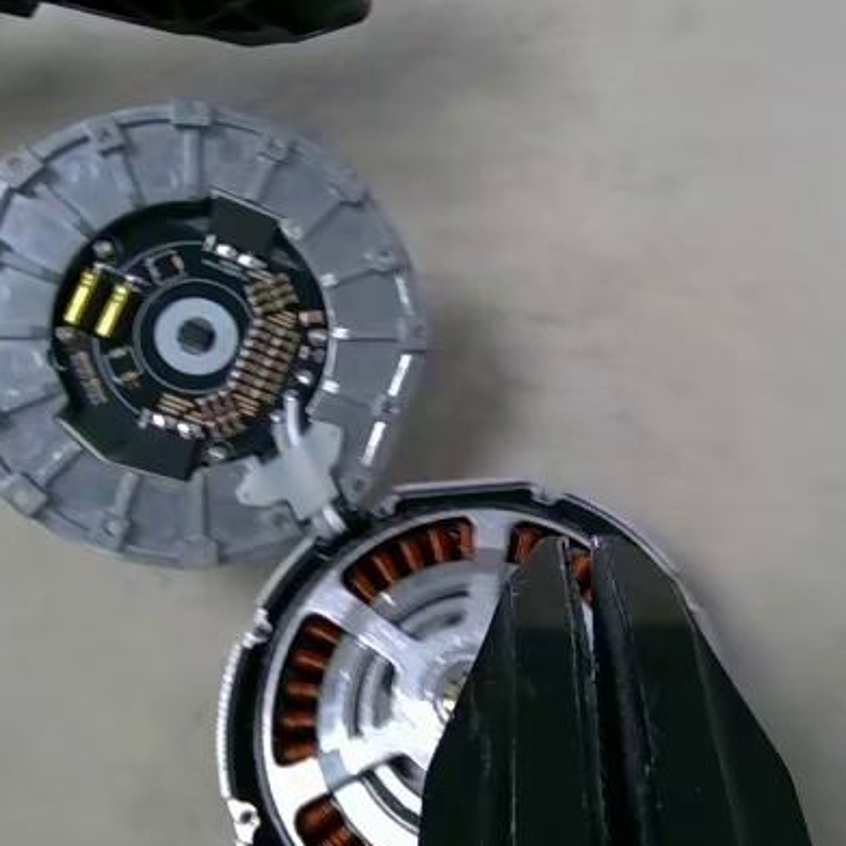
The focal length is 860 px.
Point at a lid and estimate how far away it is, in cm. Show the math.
Position in the image: (180, 334)
Opposite edges: (95, 546), (270, 124)
Size in the image = sqrt((270 - 95)^2 + (546 - 124)^2) = 457 px
True size: about 8.6 cm
Depth = focal length * true size / size in the image = 860 * 8.6 / 457 = 16.2 cm
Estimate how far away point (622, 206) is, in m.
0.23
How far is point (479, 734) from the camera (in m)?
0.07
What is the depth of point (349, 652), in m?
0.15
